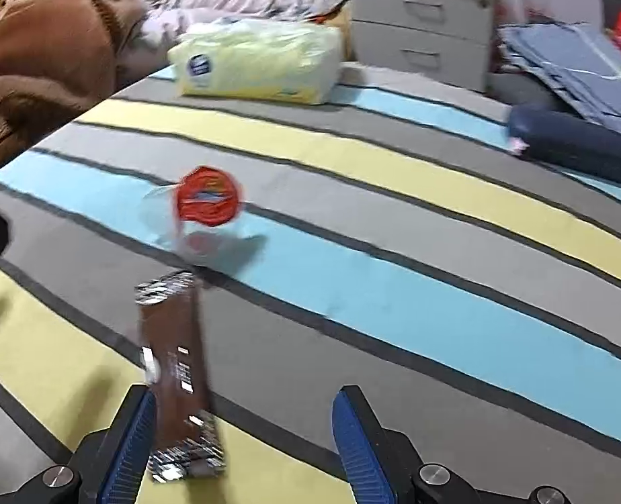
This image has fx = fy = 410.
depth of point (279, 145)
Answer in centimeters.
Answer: 27.6 centimeters
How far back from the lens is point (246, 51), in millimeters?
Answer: 305 millimeters
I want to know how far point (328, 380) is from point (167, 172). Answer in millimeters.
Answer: 174 millimeters
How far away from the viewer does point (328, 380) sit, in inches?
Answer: 5.9 inches
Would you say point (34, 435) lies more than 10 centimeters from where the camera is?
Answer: Yes
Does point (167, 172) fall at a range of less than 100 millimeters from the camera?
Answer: No
